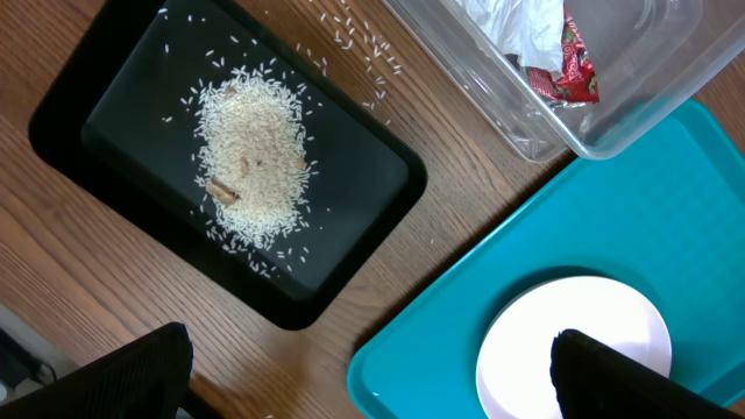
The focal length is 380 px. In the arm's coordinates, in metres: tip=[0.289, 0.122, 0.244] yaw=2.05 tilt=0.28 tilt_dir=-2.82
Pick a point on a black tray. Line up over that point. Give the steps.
Black tray: at (101, 135)
Spot straight below the gripper: (361, 198)
Error right in the image ≈ -0.225 m
Error up in the image ≈ 0.053 m
Image right, in the arm's axes = (cos(yaw), sin(yaw)) = (cos(2.05), sin(2.05)) = (-0.461, 0.887)
Image up, in the arm's axes = (-sin(yaw), cos(yaw)) = (-0.887, -0.461)
Move = error right × image right + error up × image up = -0.225 × (-0.461, 0.887) + 0.053 × (-0.887, -0.461) = (0.057, -0.224) m
New position = tip + move = (0.289, 0.122) + (0.057, -0.224) = (0.346, -0.102) m
Length of the move = √(0.057² + (-0.224)²) = 0.231 m
Already lined up (within 0.02 m)? 0.231 ≥ 0.02, so no
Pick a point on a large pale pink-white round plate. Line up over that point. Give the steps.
Large pale pink-white round plate: at (590, 304)
Spot straight below the gripper: (361, 198)
Error right in the image ≈ 0.217 m
Error up in the image ≈ -0.098 m
Image right, in the arm's axes = (cos(yaw), sin(yaw)) = (cos(2.05), sin(2.05)) = (-0.461, 0.887)
Image up, in the arm's axes = (-sin(yaw), cos(yaw)) = (-0.887, -0.461)
Move = error right × image right + error up × image up = 0.217 × (-0.461, 0.887) + (-0.098) × (-0.887, -0.461) = (-0.013, 0.238) m
New position = tip + move = (0.289, 0.122) + (-0.013, 0.238) = (0.276, 0.360) m
Length of the move = √((-0.013)² + 0.238²) = 0.238 m
Already lined up (within 0.02 m)? 0.238 ≥ 0.02, so no
